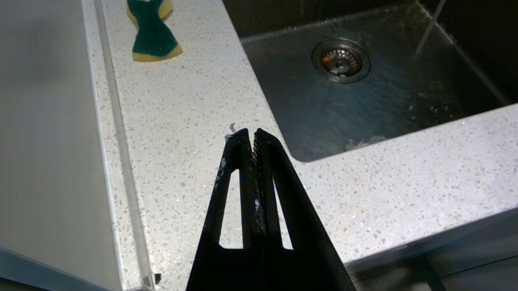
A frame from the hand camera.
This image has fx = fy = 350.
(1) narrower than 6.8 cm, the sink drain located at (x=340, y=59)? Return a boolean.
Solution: false
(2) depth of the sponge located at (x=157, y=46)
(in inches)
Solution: The camera is 15 in from the sponge located at (x=157, y=46).
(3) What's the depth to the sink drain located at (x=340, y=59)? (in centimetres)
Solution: Depth: 68 cm.
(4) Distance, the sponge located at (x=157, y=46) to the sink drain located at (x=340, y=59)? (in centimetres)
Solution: Somewhere around 43 cm.
